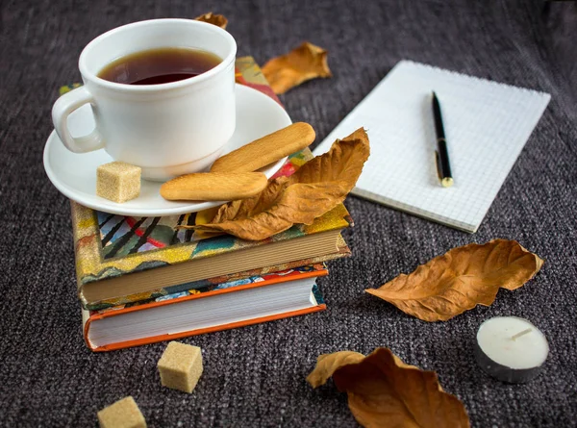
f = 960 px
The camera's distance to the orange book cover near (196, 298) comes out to 53.5 centimeters.
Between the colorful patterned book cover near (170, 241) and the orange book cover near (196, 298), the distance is 3.5 centimeters.
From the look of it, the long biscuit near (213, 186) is 52.5 centimeters from the camera.
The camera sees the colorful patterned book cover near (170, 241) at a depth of 53.2 centimeters.
